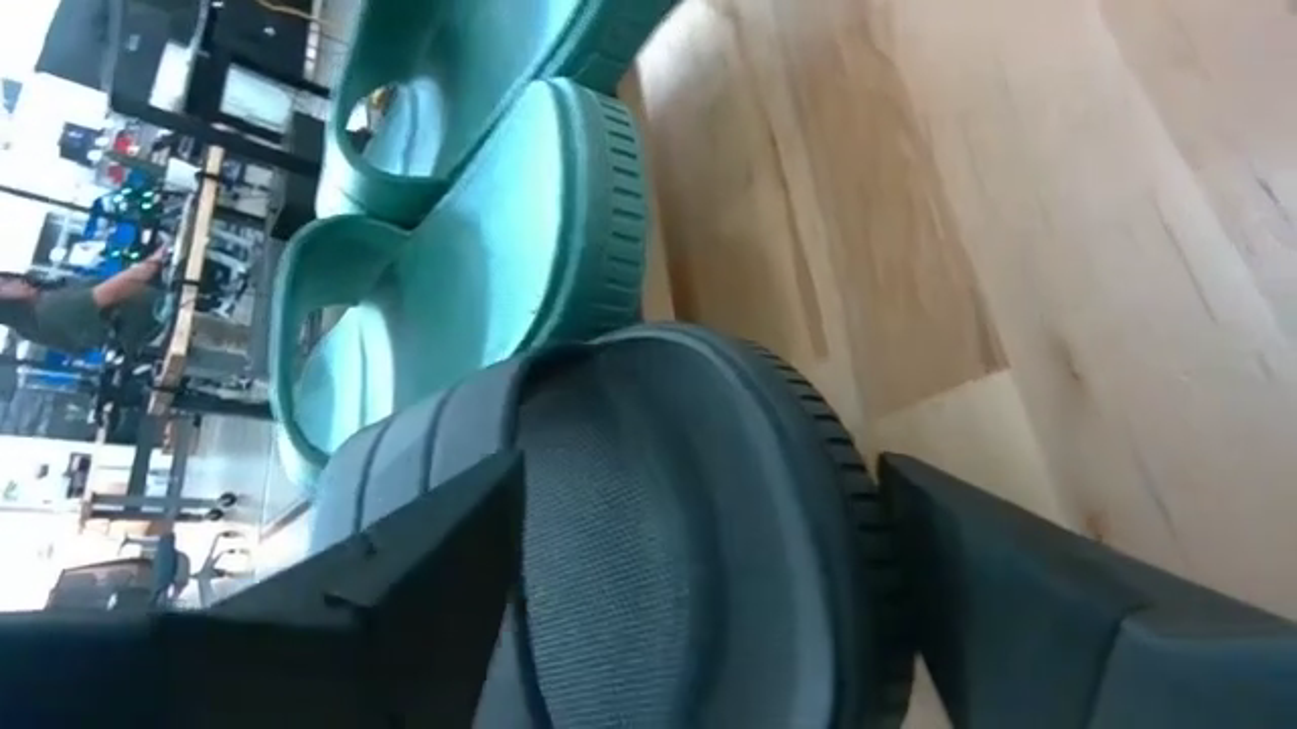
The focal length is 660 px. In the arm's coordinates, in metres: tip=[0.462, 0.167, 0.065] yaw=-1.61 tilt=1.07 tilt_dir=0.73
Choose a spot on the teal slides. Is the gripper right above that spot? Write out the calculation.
Teal slides: at (509, 225)
Spot straight below the gripper: (729, 486)
Error right in the image ≈ -0.066 m
Error up in the image ≈ 0.077 m
Image right, in the arm's axes = (cos(yaw), sin(yaw)) = (cos(-1.61), sin(-1.61)) = (-0.039, -0.999)
Image up, in the arm's axes = (-sin(yaw), cos(yaw)) = (0.999, -0.039)
Move = error right · image right + error up · image up = -0.066 · (-0.039, -0.999) + 0.077 · (0.999, -0.039) = (0.079, 0.063) m
Goal = tip + move = (0.462, 0.167) + (0.079, 0.063) = (0.541, 0.230) m
Length of the move = √(0.079² + 0.063²) = 0.101 m
Lined up (within 0.02 m)? 0.101 ≥ 0.02, so no
